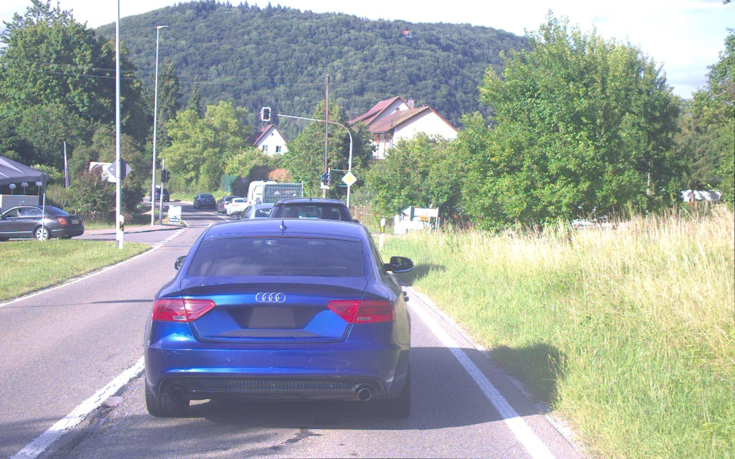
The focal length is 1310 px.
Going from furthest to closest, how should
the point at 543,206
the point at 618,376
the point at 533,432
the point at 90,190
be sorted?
the point at 90,190, the point at 543,206, the point at 618,376, the point at 533,432

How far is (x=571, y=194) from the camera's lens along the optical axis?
114 feet

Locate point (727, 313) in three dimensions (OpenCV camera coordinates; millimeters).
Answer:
(3413, 831, 12343)

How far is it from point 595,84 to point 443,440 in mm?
28620

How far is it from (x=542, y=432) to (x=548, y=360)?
2740 millimetres

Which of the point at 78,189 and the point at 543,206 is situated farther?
the point at 78,189

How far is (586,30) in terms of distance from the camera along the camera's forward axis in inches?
1464

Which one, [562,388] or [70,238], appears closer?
[562,388]

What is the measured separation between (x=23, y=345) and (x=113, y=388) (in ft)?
11.1

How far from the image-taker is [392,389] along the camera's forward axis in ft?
26.8

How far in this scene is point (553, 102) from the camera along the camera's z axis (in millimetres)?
35464

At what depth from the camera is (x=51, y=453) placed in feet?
26.0

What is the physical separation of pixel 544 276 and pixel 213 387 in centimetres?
1546

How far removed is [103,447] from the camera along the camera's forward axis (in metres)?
8.21

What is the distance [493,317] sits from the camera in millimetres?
15793

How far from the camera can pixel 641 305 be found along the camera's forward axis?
16.4m

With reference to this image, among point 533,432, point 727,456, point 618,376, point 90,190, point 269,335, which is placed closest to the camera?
point 727,456

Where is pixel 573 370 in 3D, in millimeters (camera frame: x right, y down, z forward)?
(1687, 1170, 10629)

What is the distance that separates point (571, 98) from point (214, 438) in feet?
89.9

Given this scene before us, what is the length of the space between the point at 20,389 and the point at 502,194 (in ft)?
88.5

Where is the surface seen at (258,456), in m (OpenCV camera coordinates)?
(-0.64, 1.38, 7.84)

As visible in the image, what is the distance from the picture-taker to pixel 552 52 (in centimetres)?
3692

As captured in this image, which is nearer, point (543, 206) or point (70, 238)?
point (543, 206)
